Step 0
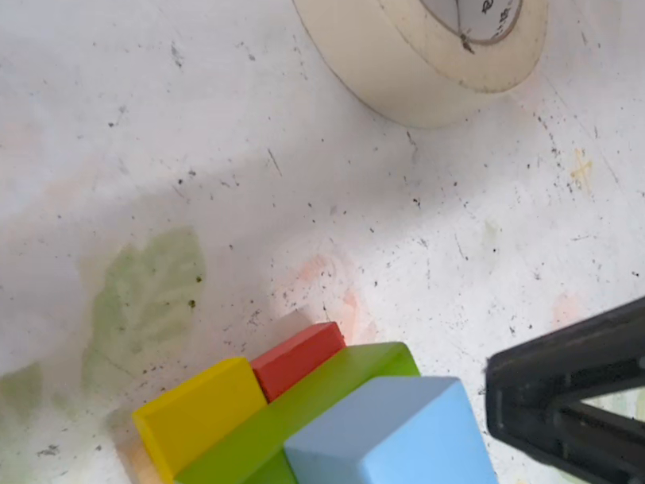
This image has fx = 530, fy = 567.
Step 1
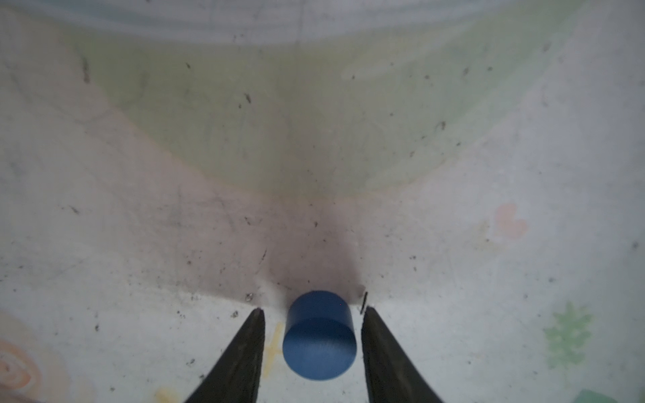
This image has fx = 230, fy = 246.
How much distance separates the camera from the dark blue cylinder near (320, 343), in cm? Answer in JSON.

{"result_cm": 9.0}

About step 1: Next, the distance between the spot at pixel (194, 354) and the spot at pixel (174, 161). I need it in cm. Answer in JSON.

{"result_cm": 8.9}

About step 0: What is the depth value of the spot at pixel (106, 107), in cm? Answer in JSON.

{"result_cm": 17.0}

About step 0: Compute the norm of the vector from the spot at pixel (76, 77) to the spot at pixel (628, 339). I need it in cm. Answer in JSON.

{"result_cm": 15.9}

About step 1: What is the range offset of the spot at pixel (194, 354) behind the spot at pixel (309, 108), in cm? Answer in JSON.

{"result_cm": 2.7}

